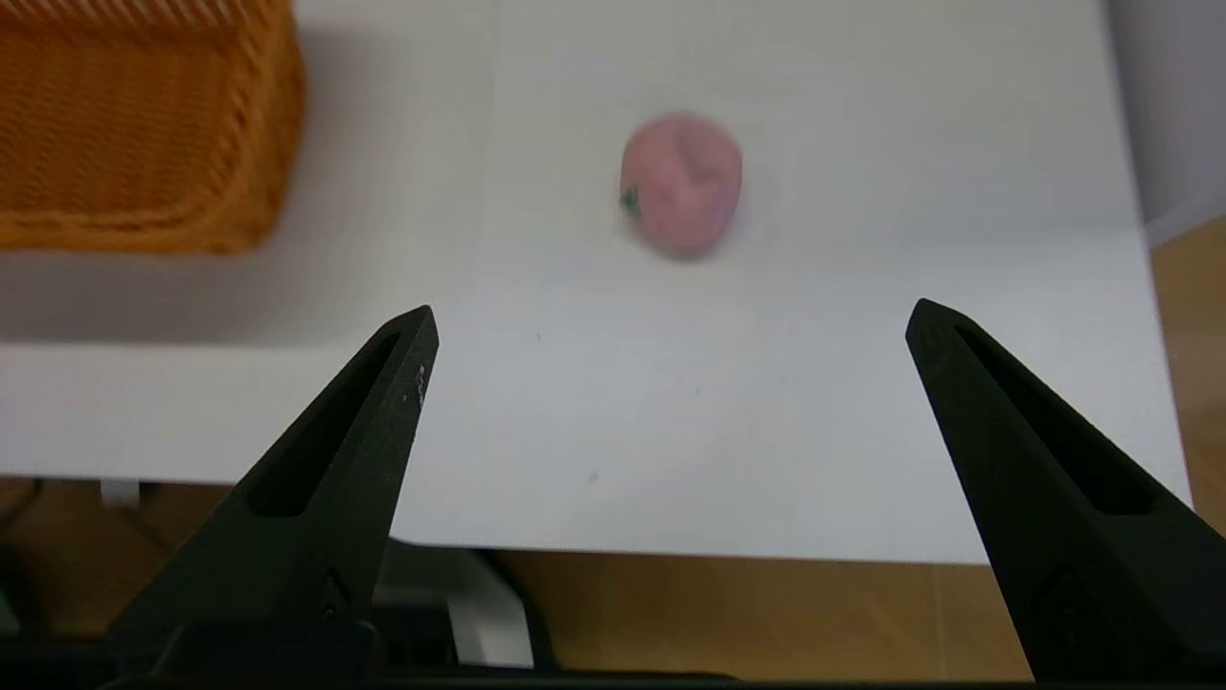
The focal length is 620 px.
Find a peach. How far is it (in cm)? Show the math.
Pixel: (680, 185)
Opposite edges: (658, 249), (700, 116)
Span in the image = sqrt((700 - 658)^2 + (249 - 116)^2) = 139 px
Real span: about 6.6 cm
Distance = focal length * real span / span in the image = 620 * 6.6 / 139 = 29.4 cm
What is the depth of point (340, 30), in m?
0.346
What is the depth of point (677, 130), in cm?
28.6
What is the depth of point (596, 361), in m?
0.300
